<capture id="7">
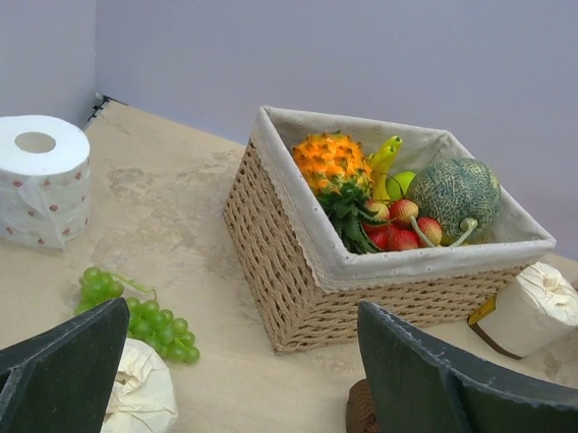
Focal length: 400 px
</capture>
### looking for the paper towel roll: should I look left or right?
Left

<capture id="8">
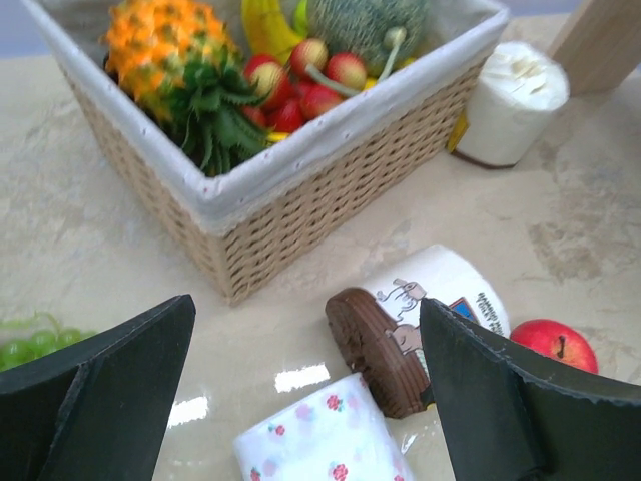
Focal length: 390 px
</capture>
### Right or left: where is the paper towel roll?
Right

